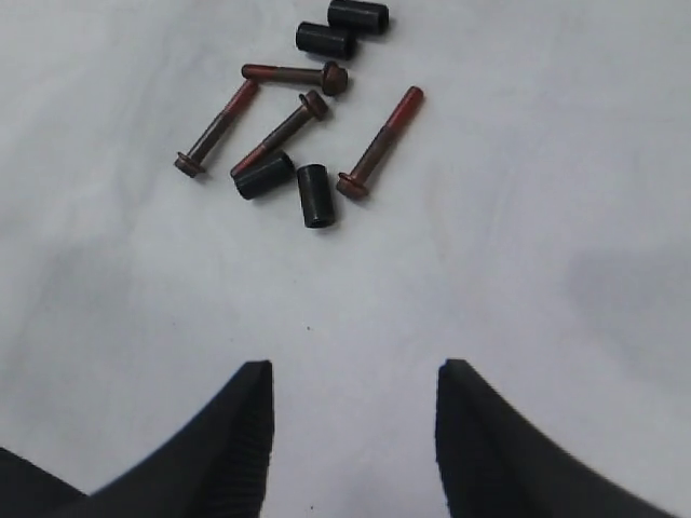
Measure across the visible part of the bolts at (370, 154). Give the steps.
Physical size ≈ 7.2 cm
Edge pixels: (346, 195), (412, 86)
Size in pixels = √((412 - 346)² + (195 - 86)²) = 127 px
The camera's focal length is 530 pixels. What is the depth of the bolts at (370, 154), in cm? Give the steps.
Distance from the camera = focal length · physical size / size in pixels = 530 · 7.2 / 127 = 30.0 cm
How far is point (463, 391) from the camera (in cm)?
10.2
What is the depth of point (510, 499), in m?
0.08
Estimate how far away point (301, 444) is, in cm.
28.8
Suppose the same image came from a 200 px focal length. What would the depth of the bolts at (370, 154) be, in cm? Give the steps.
Distance from the camera = focal length · physical size / size in pixels = 200 · 7.2 / 127 = 11.3 cm
